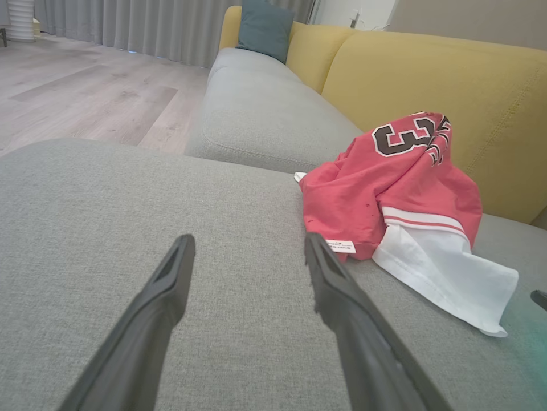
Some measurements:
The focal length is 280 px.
Could you estimate how far the mustard-yellow sofa backrest near [481, 103] is from the camera? Tell me briefly. -> Maybe 64.3 centimeters.
How far does the teal pillow near [264, 28] lie from the point of view of this shot? Answer in a sentence. -> The teal pillow near [264, 28] sits about 244.9 centimeters away.
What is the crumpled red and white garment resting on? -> It is resting on the grey seat of the sofa.
Order the pale wood-grain floor near [25, 97] and pixel [74, 151] by distance to the camera: which is closest? Tell me briefly. -> Looks like pixel [74, 151].
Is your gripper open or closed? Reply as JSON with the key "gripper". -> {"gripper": "open"}
pixel [363, 83] or pixel [244, 187] nearer to camera
Tell me briefly. -> Going with pixel [244, 187].
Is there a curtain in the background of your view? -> Yes, a grey curtain hangs in the background.
